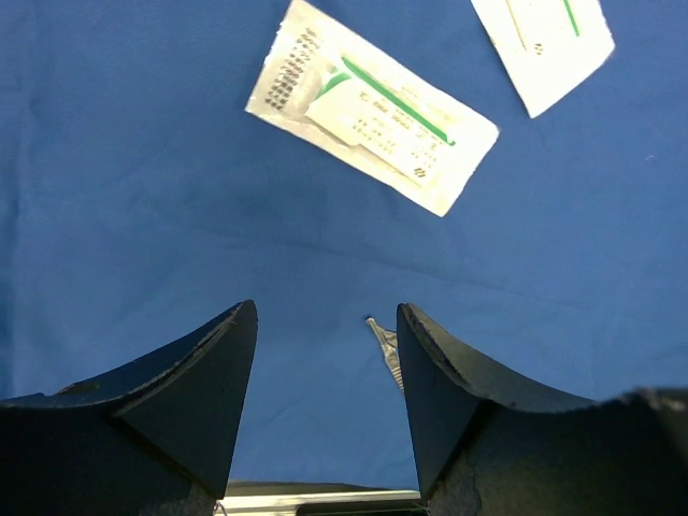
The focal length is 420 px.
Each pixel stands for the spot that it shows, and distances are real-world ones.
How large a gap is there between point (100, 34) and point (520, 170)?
23.9cm

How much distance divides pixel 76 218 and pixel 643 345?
0.400 m

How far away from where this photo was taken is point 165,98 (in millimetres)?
215

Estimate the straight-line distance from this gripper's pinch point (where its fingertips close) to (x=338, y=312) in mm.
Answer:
125

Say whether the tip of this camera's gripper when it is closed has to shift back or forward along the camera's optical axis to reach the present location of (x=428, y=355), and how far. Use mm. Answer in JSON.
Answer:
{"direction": "back", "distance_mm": 52}

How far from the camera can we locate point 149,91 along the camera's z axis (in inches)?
8.37

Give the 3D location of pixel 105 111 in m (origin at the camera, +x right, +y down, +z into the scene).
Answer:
(-0.120, -0.077, 0.213)

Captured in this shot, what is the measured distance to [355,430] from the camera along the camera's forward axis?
1.019ft

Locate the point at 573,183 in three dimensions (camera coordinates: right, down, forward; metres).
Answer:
(0.147, -0.051, 0.266)

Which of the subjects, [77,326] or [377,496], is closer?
[77,326]

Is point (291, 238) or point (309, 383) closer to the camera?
point (291, 238)

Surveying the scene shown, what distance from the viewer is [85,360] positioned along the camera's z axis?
257 mm

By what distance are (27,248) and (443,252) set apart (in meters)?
0.240

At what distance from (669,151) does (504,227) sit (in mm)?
117

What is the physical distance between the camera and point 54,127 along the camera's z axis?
0.696 feet

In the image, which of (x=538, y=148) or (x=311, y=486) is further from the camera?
(x=311, y=486)

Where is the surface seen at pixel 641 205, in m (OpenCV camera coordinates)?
(0.200, -0.038, 0.280)

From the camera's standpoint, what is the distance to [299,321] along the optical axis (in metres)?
0.272

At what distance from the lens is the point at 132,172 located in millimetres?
225

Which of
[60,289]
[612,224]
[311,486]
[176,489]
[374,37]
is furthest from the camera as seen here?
[311,486]

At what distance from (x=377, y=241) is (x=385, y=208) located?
0.069 feet

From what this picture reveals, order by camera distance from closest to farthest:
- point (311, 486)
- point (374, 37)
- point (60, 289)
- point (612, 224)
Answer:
1. point (374, 37)
2. point (60, 289)
3. point (612, 224)
4. point (311, 486)

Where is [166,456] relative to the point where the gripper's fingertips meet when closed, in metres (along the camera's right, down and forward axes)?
(-0.027, 0.018, -0.074)

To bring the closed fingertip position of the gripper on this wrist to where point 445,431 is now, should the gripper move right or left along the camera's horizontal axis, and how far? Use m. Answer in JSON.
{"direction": "right", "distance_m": 0.025}

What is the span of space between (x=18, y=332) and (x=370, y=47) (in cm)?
25.0

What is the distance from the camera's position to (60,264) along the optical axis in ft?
0.774

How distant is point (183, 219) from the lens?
238 millimetres
